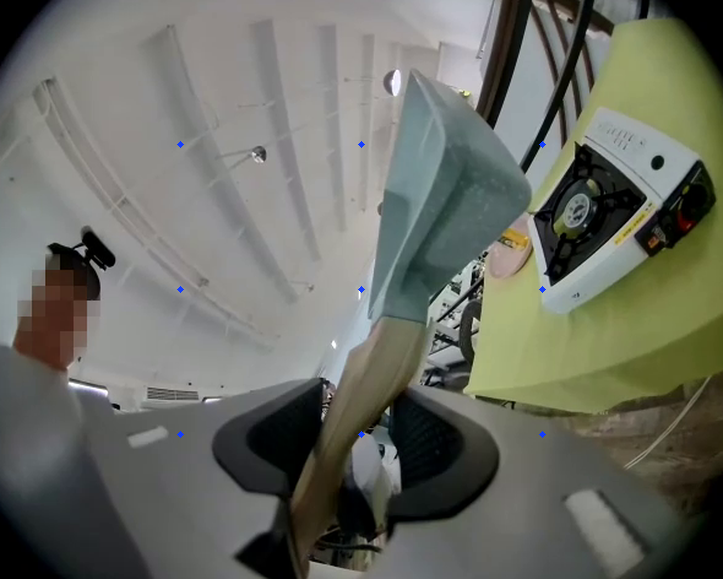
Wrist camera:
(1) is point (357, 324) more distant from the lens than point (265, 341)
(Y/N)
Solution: Y
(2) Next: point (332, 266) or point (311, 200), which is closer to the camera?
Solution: Point (311, 200)
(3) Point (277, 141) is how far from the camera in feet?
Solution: Approx. 8.5 feet
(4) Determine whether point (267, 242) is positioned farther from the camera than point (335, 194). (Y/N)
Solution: N
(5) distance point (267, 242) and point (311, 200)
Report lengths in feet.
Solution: Approx. 5.9 feet
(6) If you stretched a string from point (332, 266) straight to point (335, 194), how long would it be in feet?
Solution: Approx. 7.3 feet
